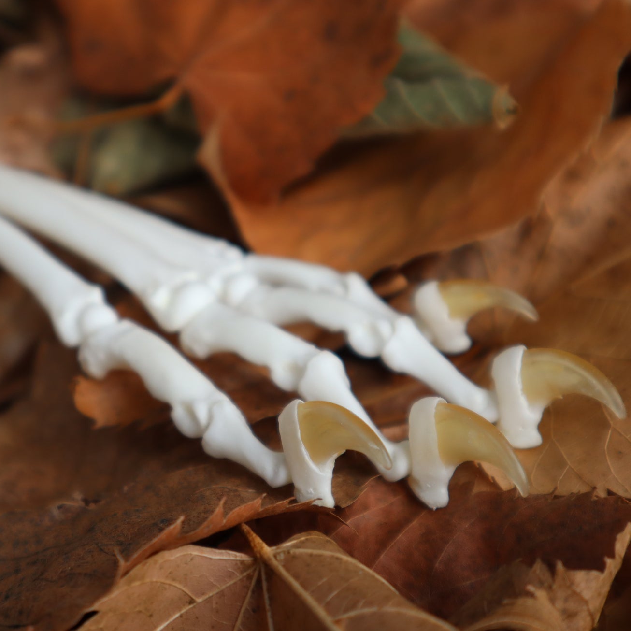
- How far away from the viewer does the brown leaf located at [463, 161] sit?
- 0.17m
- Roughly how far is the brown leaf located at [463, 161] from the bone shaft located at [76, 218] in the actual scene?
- 0.07m
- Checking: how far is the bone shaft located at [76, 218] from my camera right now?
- 0.17m
